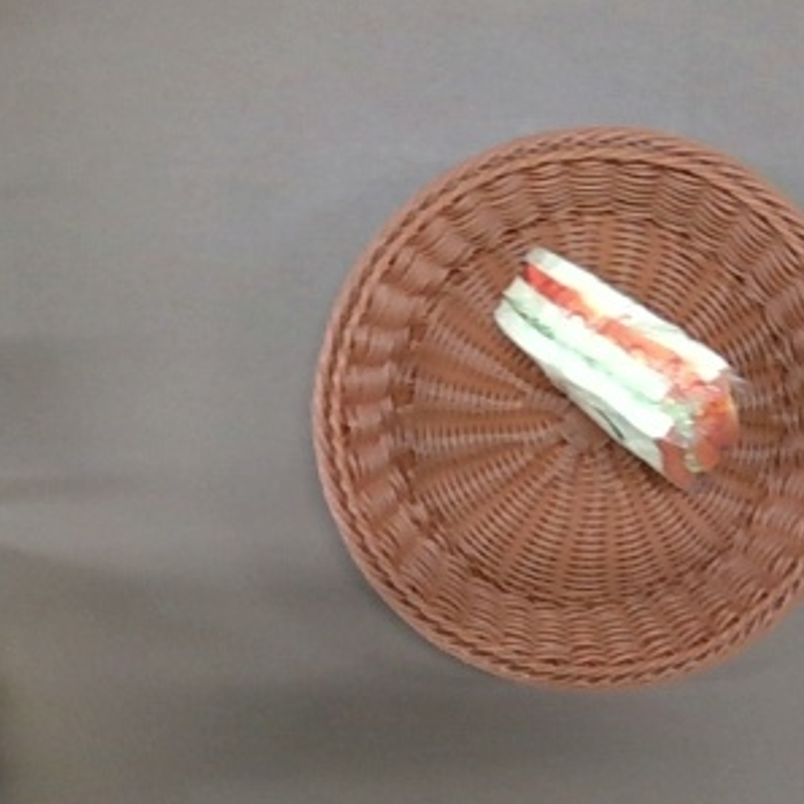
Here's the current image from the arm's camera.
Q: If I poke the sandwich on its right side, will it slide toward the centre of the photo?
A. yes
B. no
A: A.
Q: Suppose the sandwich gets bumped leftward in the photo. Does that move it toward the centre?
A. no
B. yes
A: B.
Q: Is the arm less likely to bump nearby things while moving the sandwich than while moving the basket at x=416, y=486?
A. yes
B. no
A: A.
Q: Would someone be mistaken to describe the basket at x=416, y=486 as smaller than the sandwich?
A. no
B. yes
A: B.
